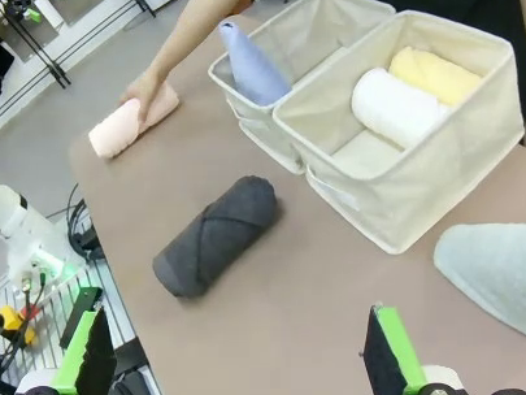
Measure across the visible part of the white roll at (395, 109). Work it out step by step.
Real size: about 8.2 cm
Opposite edges: (382, 135), (409, 85)
Apparent size = sqrt((409 - 382)^2 + (135 - 85)^2) = 57 px
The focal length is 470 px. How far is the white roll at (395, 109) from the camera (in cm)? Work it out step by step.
Depth = focal length * real size / apparent size = 470 * 8.2 / 57 = 67.6 cm
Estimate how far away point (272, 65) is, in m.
0.760
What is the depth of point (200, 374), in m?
0.596
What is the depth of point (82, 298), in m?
1.005
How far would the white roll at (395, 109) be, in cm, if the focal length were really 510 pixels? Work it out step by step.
Depth = focal length * real size / apparent size = 510 * 8.2 / 57 = 73.4 cm
